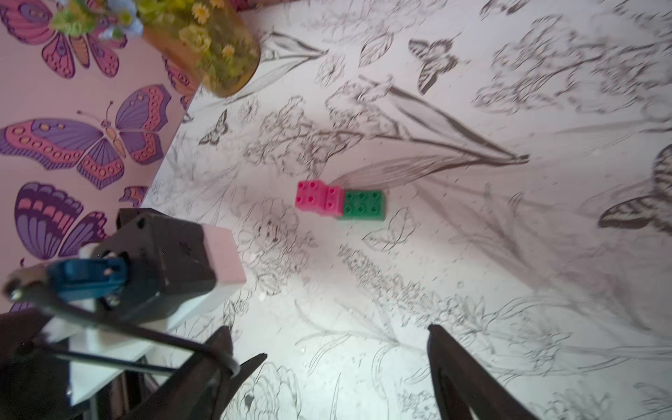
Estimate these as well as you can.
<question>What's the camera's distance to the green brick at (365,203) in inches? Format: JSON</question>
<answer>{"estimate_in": 11.3}</answer>
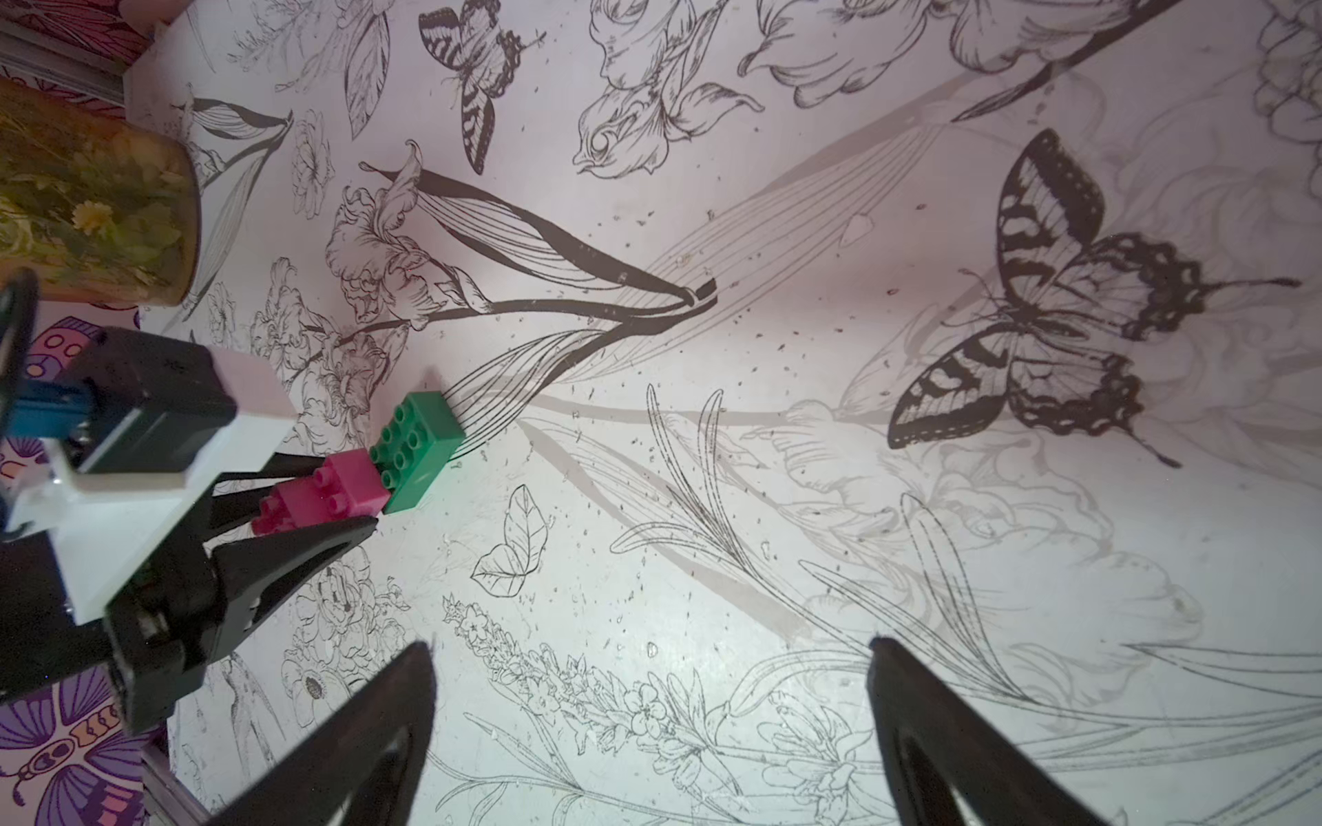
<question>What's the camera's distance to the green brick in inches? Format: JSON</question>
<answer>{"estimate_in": 9.5}</answer>
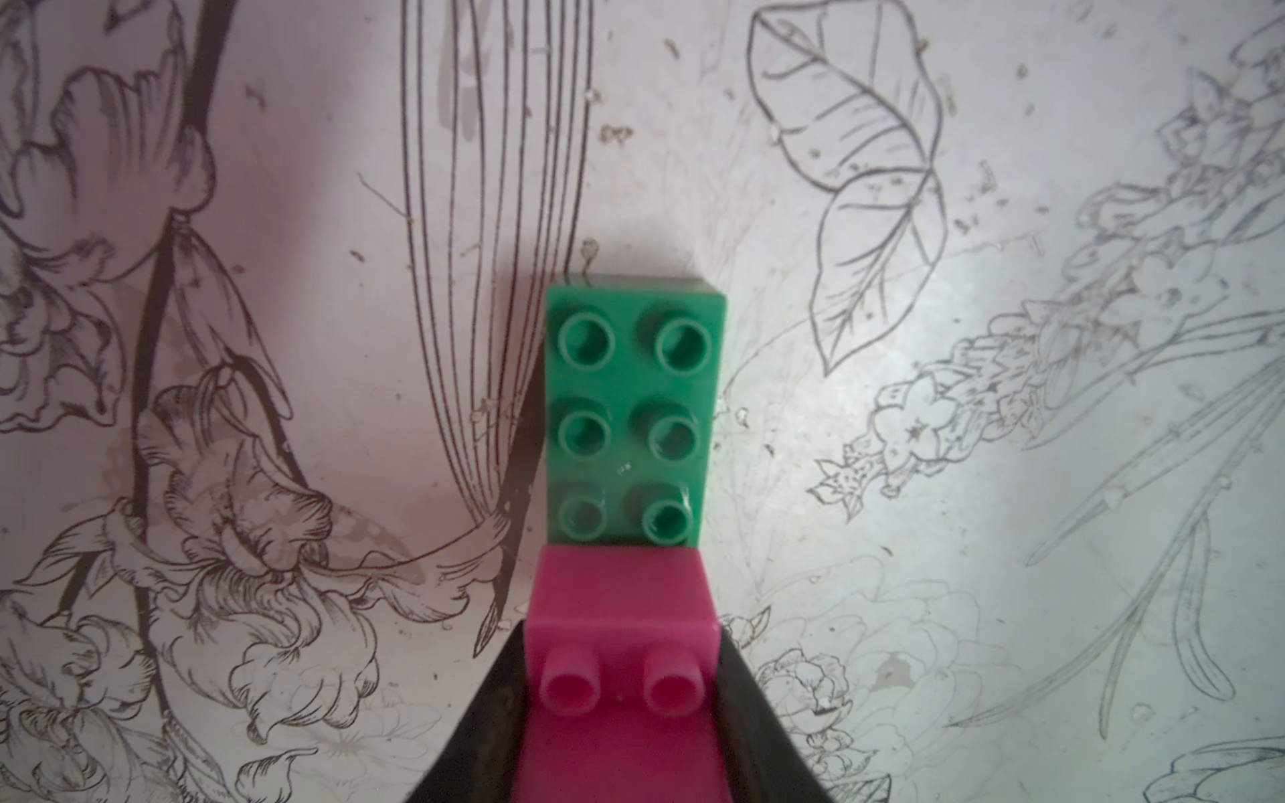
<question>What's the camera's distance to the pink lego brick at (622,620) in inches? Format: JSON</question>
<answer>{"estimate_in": 2.9}</answer>
